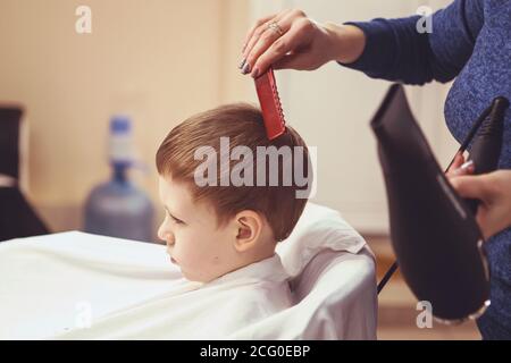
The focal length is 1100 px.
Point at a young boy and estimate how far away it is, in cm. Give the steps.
Position in the image: (220, 228)
Edge pixels: (177, 337), (259, 110)
Size in the image = sqrt((259 - 177)**2 + (337 - 110)**2) = 241 px
Physical size ~ 31.3 cm
Distance from the camera = focal length * physical size / size in the image = 1100 * 31.3 / 241 = 142.9 cm
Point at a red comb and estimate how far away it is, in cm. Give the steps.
Position in the image: (270, 104)
Edge pixels: (265, 73), (276, 137)
Size in the image = sqrt((276 - 265)**2 + (137 - 73)**2) = 65 px
Physical size ~ 8.0 cm
Distance from the camera = focal length * physical size / size in the image = 1100 * 8.0 / 65 = 135.4 cm
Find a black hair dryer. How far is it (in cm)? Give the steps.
Position in the image: (430, 216)
Edge pixels: (392, 86), (462, 320)
Size in the image = sqrt((462 - 392)**2 + (320 - 86)**2) = 244 px
Physical size ~ 24.7 cm
Distance from the camera = focal length * physical size / size in the image = 1100 * 24.7 / 244 = 111.4 cm
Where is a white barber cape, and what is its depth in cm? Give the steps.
Position in the image: (199, 309)
Edge pixels: (58, 338), (287, 286)
Size in the image = sqrt((287 - 58)**2 + (338 - 286)**2) = 235 px
Physical size ~ 29.4 cm
Distance from the camera = focal length * physical size / size in the image = 1100 * 29.4 / 235 = 137.6 cm
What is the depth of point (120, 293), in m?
1.590
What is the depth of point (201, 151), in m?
1.412
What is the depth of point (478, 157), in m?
1.212
